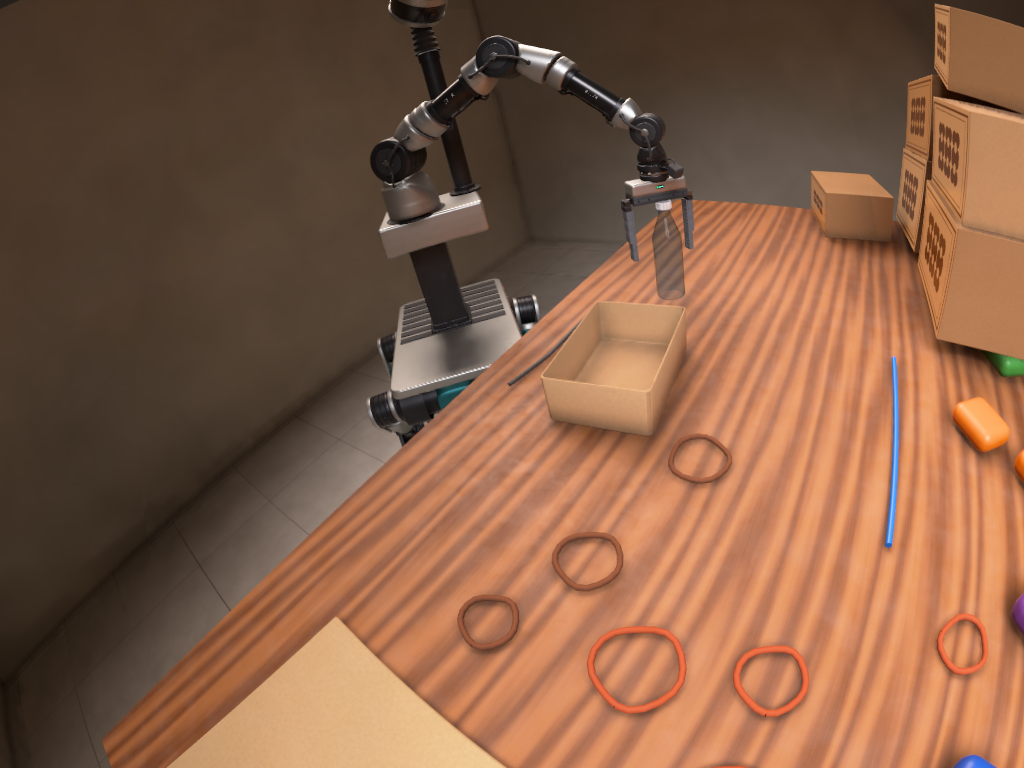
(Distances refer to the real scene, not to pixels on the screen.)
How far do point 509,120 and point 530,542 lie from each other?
346.3cm

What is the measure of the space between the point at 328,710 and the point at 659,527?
0.47 m

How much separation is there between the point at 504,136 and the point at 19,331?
11.089ft

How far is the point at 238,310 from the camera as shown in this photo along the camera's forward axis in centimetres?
210.1

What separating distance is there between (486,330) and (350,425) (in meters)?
1.25

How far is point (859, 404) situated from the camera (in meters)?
0.64

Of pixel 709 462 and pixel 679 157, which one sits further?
pixel 679 157

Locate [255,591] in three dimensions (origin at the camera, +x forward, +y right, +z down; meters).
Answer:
(0.613, -0.393, 0.318)

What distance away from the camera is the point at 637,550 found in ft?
1.82

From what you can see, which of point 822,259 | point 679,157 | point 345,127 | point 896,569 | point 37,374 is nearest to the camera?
point 896,569

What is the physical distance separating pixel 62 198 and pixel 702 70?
132.60 inches

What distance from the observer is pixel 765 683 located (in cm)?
37.4

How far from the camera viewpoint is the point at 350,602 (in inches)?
22.69

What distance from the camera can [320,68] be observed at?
81.98 inches

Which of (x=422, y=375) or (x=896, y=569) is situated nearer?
(x=896, y=569)

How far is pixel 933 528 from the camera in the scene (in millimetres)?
430

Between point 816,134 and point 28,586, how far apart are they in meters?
4.77

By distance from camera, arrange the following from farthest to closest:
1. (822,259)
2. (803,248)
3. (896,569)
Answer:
(803,248) → (822,259) → (896,569)

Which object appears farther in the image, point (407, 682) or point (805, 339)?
point (805, 339)

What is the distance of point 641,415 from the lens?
691 mm

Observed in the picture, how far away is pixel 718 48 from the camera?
2130 mm

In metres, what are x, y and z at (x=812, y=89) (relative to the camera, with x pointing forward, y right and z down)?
(1.956, 1.686, -1.652)

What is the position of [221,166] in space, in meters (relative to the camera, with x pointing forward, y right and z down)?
(1.839, -1.394, -1.043)
